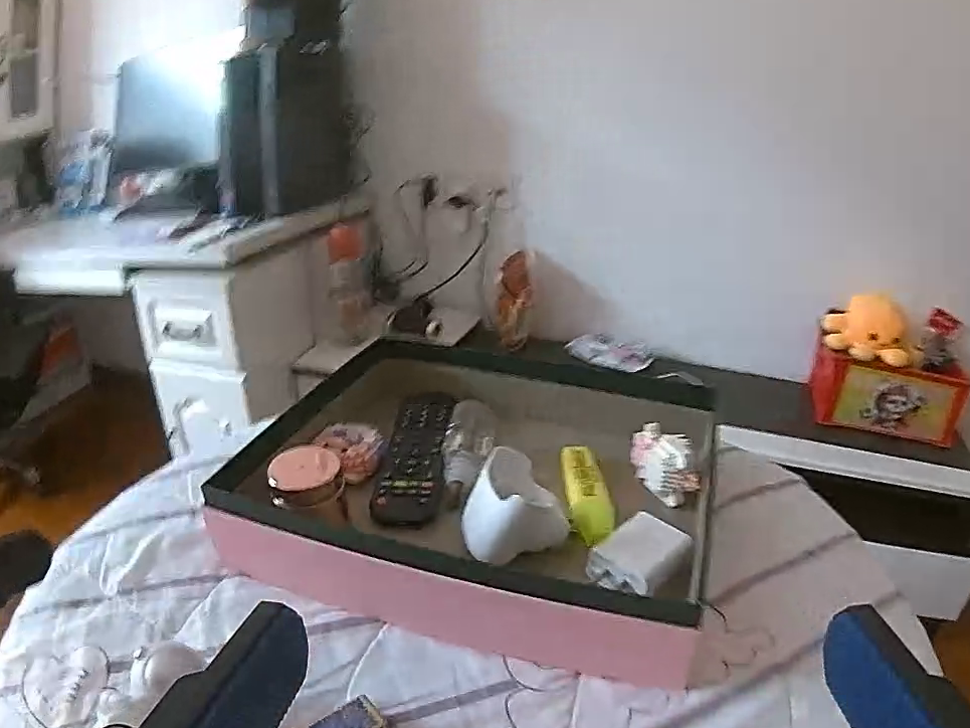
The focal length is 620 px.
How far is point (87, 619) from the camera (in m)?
0.272
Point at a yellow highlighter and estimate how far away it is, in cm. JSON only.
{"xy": [584, 490], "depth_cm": 39.9}
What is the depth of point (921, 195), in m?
1.112
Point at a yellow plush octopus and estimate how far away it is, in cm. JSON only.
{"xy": [869, 329], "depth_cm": 110.0}
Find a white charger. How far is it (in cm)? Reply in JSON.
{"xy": [642, 550], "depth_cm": 34.2}
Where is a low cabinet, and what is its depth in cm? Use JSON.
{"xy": [863, 469], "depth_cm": 106.0}
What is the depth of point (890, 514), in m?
1.121
